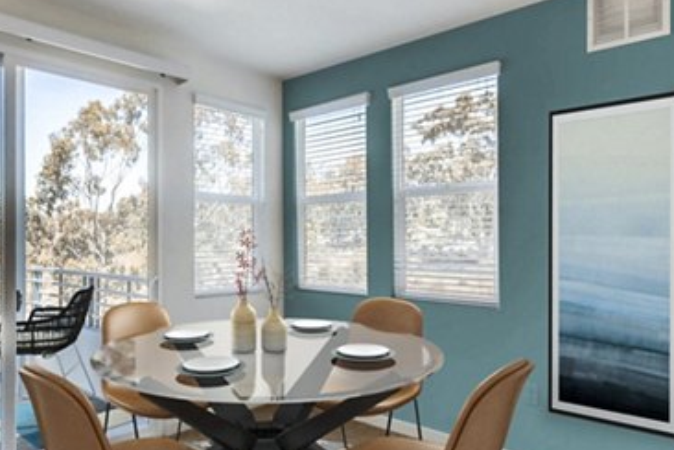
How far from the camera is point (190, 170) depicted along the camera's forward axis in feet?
12.1

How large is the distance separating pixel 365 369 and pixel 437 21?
7.91 feet

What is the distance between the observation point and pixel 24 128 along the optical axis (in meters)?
2.69

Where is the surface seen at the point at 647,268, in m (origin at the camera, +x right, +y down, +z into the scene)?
(1.52, 0.22, 2.90)

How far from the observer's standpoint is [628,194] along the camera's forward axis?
2955mm

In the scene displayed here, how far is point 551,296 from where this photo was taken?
3.17 meters

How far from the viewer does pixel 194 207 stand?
3712 mm

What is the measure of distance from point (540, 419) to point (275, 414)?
1864mm

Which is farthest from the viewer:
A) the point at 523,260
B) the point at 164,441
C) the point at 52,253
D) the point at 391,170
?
the point at 391,170

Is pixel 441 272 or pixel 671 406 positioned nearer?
pixel 671 406

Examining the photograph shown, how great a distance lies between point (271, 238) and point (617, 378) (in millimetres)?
2565

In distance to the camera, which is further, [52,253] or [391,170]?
[391,170]

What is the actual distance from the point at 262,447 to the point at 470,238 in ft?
7.08

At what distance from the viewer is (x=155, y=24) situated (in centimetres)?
324

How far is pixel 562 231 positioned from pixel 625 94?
0.76 metres

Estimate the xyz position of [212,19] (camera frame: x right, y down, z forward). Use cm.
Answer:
(-79, -129, 320)

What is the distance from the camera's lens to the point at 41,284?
2.71 meters

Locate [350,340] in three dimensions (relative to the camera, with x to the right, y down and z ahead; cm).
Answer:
(5, 55, 249)

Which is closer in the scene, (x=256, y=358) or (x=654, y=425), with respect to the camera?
(x=256, y=358)

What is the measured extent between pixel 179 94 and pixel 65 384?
2655 millimetres

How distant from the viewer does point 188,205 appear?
365 centimetres

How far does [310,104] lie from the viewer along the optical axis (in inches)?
171

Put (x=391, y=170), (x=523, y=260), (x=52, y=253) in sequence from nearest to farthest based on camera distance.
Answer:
(x=52, y=253)
(x=523, y=260)
(x=391, y=170)
